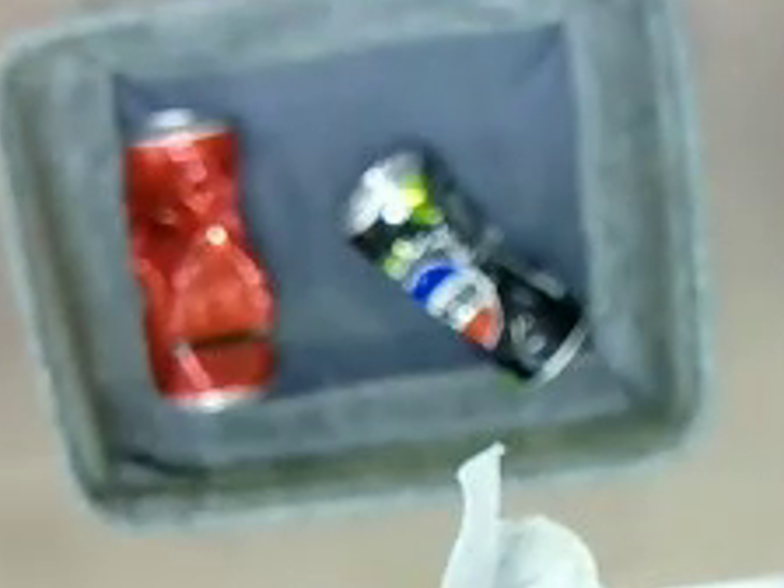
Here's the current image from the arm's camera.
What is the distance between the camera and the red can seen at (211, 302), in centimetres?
Estimated at 55.7 centimetres.
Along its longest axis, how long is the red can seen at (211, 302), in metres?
It's about 0.130 metres long.
